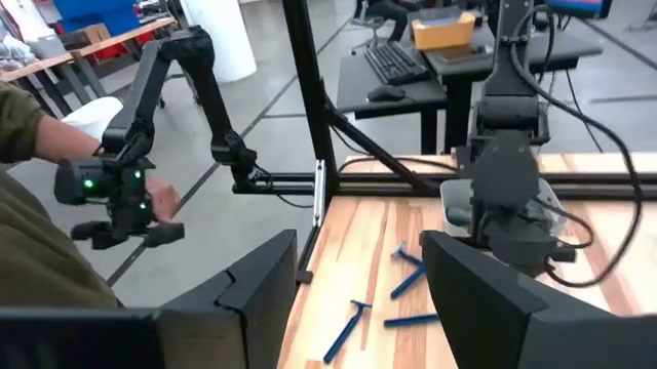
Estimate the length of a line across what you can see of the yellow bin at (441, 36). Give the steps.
True span ~ 19.0 cm
Edge pixels: (415, 35), (473, 27)
Span in pixels = sqrt((473 - 415)**2 + (35 - 27)**2) = 59 px
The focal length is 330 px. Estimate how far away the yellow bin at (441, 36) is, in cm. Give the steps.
Distance = focal length * true span / span in pixels = 330 * 19.0 / 59 = 106.3 cm
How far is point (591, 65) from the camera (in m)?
3.199
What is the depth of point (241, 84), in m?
4.614
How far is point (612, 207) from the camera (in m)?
0.653
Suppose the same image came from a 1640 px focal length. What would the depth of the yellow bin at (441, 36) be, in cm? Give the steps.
Distance = focal length * true span / span in pixels = 1640 * 19.0 / 59 = 528.1 cm
